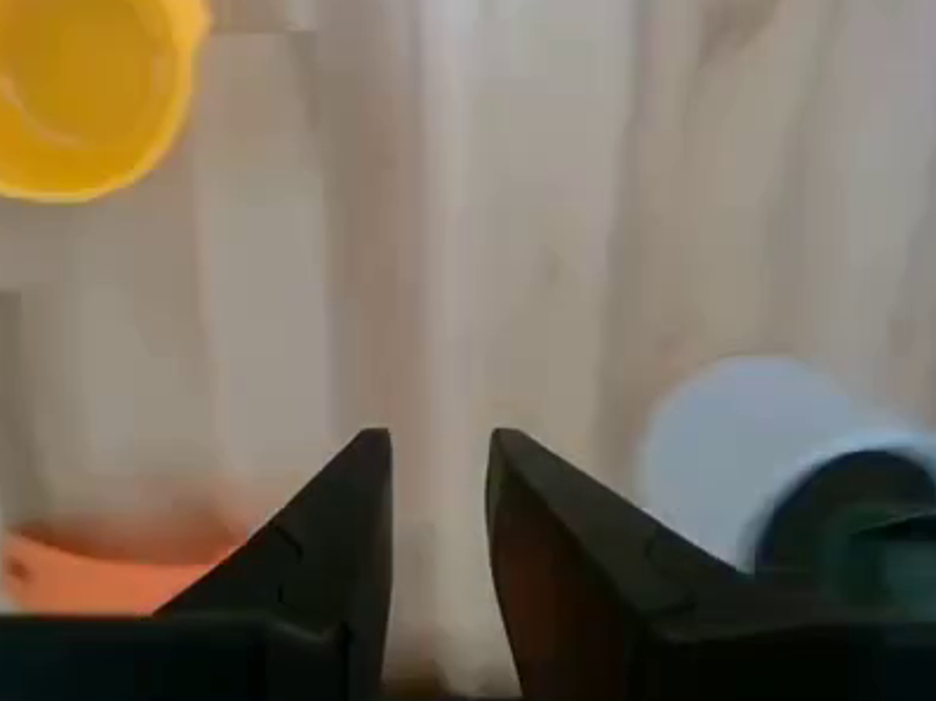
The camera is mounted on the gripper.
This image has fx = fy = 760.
[request] Left or right of the claw is the yellow cup?
[reply] left
[request] Teleop check — nudging the hand 300 mm forward, would it still be short of the yellow cup?
[reply] No
[request] Looking through the gripper camera, what's the vertical distance between the gripper's aim line and the yellow cup in mm? Number only. Use signs: + is up.
[reply] +46
